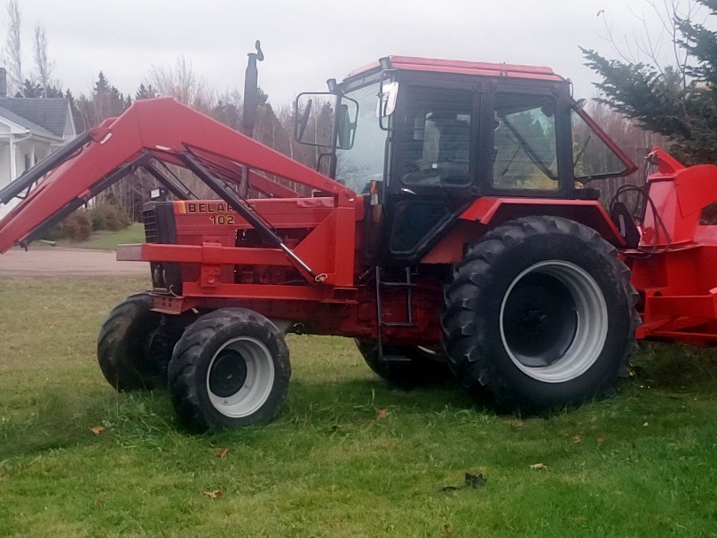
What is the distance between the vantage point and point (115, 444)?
584 centimetres

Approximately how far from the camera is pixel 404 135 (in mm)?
6892

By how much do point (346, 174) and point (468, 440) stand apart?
8.83 feet

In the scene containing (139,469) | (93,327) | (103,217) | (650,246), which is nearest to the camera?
(139,469)

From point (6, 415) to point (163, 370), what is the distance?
3.85 feet

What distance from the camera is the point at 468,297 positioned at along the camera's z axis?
6454 millimetres

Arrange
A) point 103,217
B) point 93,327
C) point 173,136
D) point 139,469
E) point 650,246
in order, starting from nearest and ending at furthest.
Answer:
1. point 139,469
2. point 173,136
3. point 650,246
4. point 93,327
5. point 103,217

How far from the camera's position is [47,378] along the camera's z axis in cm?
821

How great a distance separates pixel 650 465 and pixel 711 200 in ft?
10.5

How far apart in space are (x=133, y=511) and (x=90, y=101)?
56.4 metres

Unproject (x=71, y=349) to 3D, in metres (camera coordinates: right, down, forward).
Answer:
(-3.09, 0.87, 10.03)

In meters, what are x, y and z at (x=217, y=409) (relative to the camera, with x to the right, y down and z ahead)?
(-0.92, 0.92, 6.07)

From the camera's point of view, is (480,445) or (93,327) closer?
(480,445)

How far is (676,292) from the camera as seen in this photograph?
24.2 feet

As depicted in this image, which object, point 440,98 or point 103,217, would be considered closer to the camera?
point 440,98

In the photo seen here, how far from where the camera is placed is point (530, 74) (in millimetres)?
7272

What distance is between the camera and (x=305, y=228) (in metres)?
7.07

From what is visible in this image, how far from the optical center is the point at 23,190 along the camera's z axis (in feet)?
20.7

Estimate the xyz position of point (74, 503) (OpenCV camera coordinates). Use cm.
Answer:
(-145, 120, 477)

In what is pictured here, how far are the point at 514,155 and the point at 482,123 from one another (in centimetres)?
38

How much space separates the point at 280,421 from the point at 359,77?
291 centimetres

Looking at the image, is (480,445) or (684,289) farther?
(684,289)

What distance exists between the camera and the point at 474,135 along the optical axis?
7.02m
